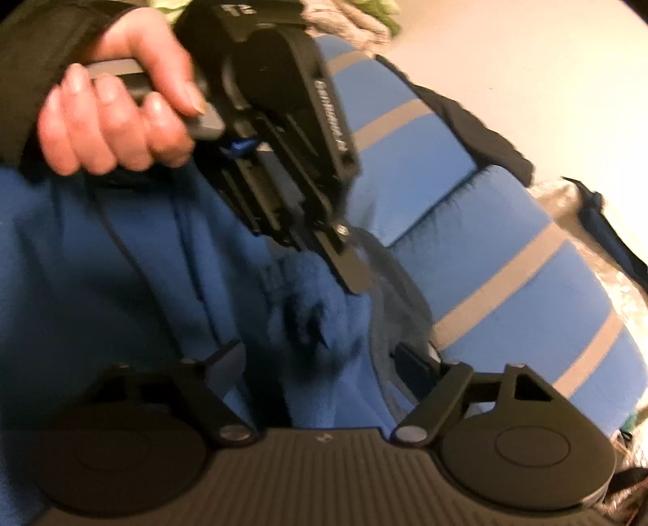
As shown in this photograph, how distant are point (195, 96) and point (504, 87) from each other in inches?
37.83

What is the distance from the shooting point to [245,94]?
12.5 centimetres

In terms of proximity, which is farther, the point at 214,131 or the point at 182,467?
the point at 214,131

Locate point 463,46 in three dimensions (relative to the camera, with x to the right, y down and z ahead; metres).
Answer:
(0.472, -0.768, 0.713)

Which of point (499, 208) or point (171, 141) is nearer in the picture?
point (171, 141)

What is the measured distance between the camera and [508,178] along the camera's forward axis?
18.51 inches

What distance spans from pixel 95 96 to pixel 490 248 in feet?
1.73

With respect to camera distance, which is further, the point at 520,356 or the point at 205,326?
the point at 520,356

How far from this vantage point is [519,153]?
55.1cm

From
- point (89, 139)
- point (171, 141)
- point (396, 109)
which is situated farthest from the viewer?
point (396, 109)

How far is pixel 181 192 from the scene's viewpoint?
267 millimetres

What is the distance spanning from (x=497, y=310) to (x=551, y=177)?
1.697 feet

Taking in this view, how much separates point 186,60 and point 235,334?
194mm

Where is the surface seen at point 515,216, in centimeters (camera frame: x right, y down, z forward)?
(33.8, -10.4, 44.4)

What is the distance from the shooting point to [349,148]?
12.2 cm

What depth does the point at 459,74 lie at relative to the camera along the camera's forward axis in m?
0.74

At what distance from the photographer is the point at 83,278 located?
0.18 m

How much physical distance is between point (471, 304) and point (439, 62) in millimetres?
841

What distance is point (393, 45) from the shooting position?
851 mm

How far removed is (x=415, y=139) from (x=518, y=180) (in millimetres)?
219

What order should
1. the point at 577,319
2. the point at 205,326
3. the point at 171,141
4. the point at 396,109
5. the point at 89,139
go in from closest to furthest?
1. the point at 89,139
2. the point at 171,141
3. the point at 205,326
4. the point at 577,319
5. the point at 396,109

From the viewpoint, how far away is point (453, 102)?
562 mm

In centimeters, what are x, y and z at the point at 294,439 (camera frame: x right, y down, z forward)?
(-0.6, 3.4, 5.6)
